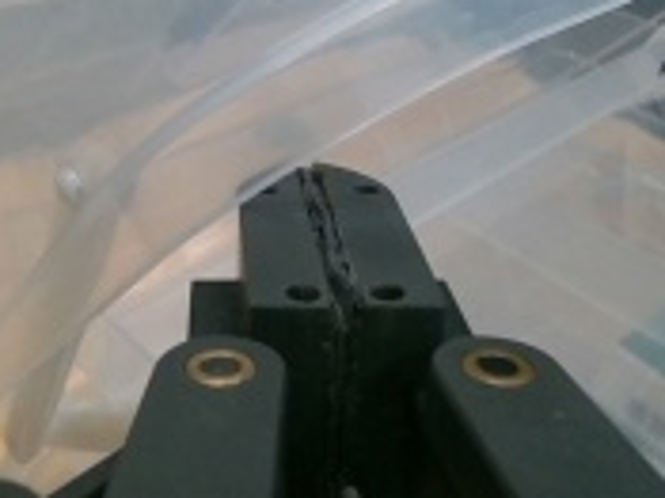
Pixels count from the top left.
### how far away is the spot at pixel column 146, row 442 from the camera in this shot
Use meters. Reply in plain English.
Relative to the camera, the spot at pixel column 146, row 442 sits at a depth of 0.064 m.

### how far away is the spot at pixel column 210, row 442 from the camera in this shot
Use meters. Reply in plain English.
Relative to the camera, the spot at pixel column 210, row 442 sits at a depth of 0.064 m.

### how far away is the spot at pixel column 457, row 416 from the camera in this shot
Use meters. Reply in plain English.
Relative to the camera, the spot at pixel column 457, row 416 sits at a depth of 0.070 m.

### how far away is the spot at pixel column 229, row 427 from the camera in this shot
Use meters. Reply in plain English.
Relative to the camera, the spot at pixel column 229, row 427 sits at a depth of 0.066 m.

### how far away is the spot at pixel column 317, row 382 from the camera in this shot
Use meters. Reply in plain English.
Relative to the camera, the spot at pixel column 317, row 382 sits at a depth of 0.082 m.

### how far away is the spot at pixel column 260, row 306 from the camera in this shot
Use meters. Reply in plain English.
Relative to the camera, the spot at pixel column 260, row 306 sits at a depth of 0.081 m.

